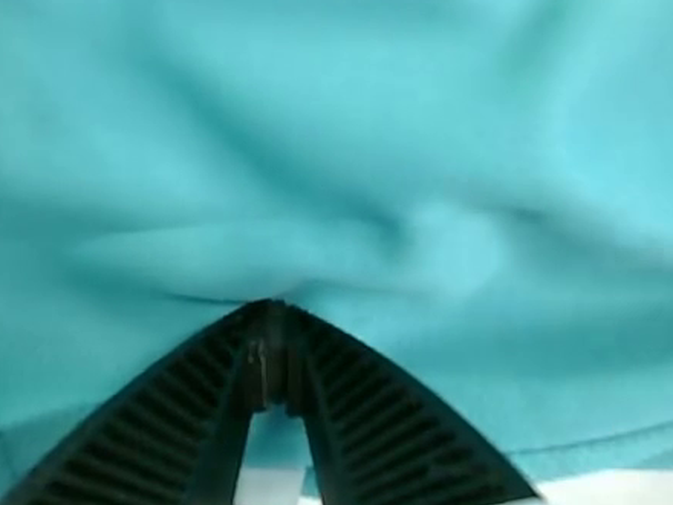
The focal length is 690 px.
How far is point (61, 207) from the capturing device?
4.72 inches

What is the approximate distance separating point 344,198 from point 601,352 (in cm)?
6.4

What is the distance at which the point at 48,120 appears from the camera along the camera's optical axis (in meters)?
0.114

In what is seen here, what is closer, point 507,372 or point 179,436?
point 179,436

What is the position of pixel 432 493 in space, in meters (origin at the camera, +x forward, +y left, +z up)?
(0.086, -0.012, -0.029)

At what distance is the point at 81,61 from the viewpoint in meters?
0.113

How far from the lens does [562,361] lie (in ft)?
0.474

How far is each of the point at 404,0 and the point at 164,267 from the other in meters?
0.061

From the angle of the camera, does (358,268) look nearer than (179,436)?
No

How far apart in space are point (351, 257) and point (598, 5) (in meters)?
0.060

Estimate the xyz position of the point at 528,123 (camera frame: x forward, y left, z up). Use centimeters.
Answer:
(11.8, -3.3, 2.2)

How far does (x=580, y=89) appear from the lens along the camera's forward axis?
0.120 m

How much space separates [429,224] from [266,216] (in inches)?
1.16

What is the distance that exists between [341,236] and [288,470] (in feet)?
0.162

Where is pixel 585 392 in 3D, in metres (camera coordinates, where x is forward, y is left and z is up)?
(0.144, -0.051, -0.028)

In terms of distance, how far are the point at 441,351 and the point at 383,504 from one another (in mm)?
60

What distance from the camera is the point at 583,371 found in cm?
14.4

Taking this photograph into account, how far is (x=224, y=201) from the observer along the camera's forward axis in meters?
0.123

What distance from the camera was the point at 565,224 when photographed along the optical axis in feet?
0.429

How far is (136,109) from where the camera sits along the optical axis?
0.382 ft
